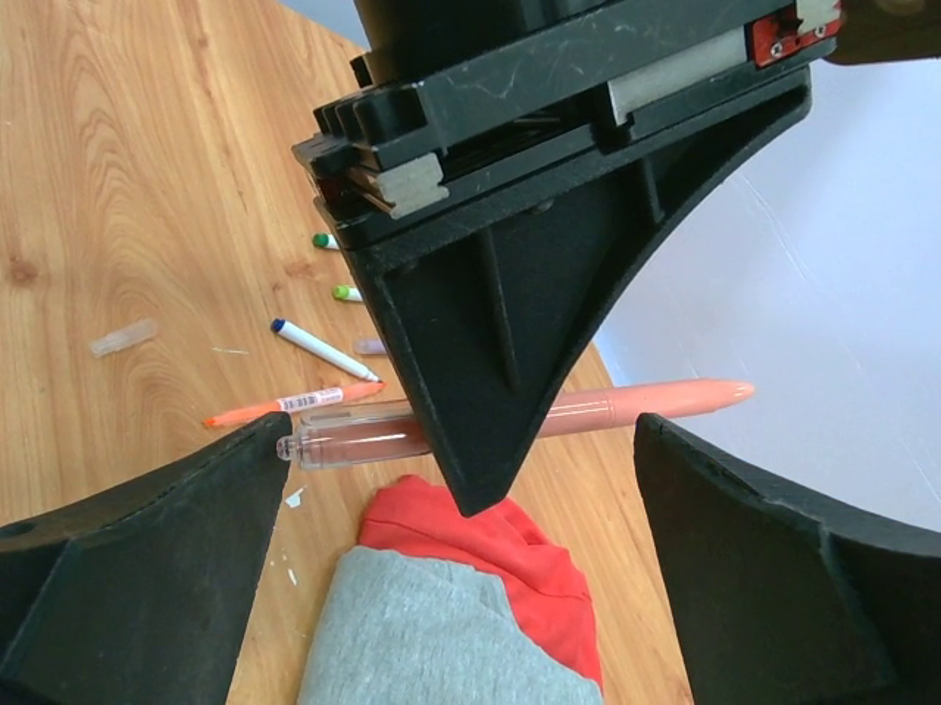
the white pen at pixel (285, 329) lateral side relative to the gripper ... left
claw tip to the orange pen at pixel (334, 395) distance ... 23 cm
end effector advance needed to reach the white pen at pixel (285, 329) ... 16 cm
